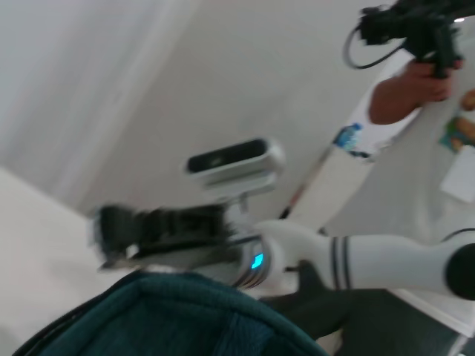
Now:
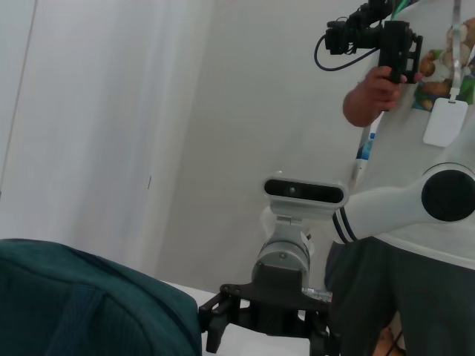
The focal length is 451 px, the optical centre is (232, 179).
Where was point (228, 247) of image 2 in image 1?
[170, 188]
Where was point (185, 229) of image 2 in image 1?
[131, 156]
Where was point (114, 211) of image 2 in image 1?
[64, 122]
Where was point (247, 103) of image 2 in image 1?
[243, 46]
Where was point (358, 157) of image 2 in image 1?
[333, 142]
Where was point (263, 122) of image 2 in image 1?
[252, 74]
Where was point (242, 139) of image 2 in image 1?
[224, 83]
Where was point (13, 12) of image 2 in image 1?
out of view
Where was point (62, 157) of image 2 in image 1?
[24, 50]
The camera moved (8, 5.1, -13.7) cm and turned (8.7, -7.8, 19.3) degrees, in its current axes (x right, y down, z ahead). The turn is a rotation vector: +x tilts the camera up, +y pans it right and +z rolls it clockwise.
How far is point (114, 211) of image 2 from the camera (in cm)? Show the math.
In image 1: (64, 122)
Lens distortion: small
With the camera's turn undone = (64, 122) rotated by (-8.7, 7.8, -19.3) degrees = (132, 237)
Disparity in y = 237 - 211 = 26 px
Pixels from centre = 237 - 179 = 58 px
Depth = (focal length · move down - pixels from centre · move ahead) / disparity = (451 · 5.1 - 58 · (-13.7)) / 26 = (2300.1 - (-794.6)) / 26 = 3094.7 / 26 = 119.0 cm
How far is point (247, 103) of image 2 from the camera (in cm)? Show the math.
In image 1: (243, 46)
Lens distortion: small
With the camera's turn undone = (243, 46) rotated by (-8.7, 7.8, -19.3) degrees = (270, 110)
Disparity in x = 270 - 247 = 23 px
Pixels from centre = 270 - 232 = 38 px
Depth = (focal length · move right - pixels from centre · move ahead) / disparity = (451 · 8 - 38 · (-13.7)) / 23 = (3608 - (-520.6)) / 23 = 4128.6 / 23 = 179.5 cm
